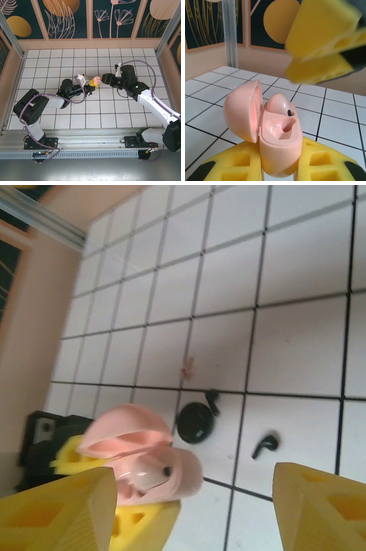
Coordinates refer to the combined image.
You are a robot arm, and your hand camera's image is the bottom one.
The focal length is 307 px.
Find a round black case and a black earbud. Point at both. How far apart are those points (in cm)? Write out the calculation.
Round black case: at (196, 423), depth ≈ 34.9 cm
Black earbud: at (265, 444), depth ≈ 29.8 cm
Offset across the image ≈ 6.7 cm
Depth offset = 34.9 - 29.8 = 5.1 cm
Straight-line distance = √(offset across the image² + depth offset²) = √(6.7² + 5.1²) = 8.4 cm
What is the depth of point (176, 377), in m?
0.414
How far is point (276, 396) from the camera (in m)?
0.310
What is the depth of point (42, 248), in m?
0.745
